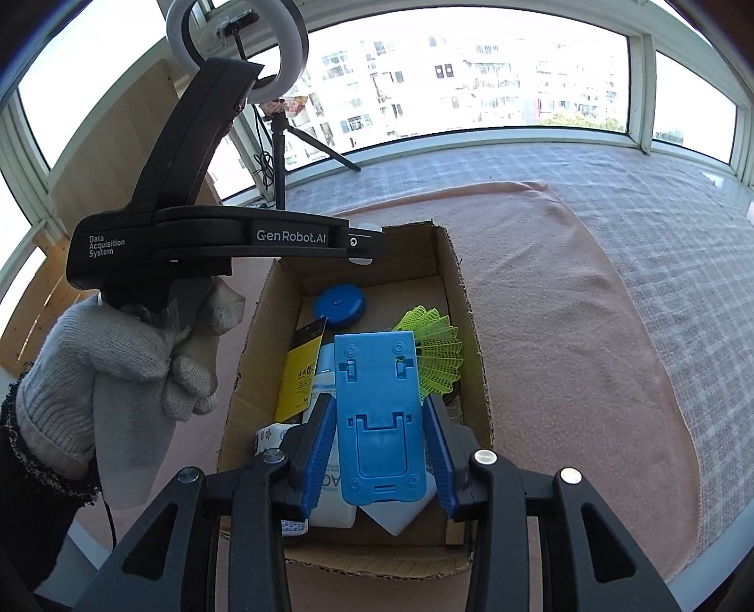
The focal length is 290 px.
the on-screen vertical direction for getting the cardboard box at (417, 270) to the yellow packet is down
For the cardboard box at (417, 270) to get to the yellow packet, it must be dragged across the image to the left.
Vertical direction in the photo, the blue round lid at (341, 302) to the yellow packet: down.
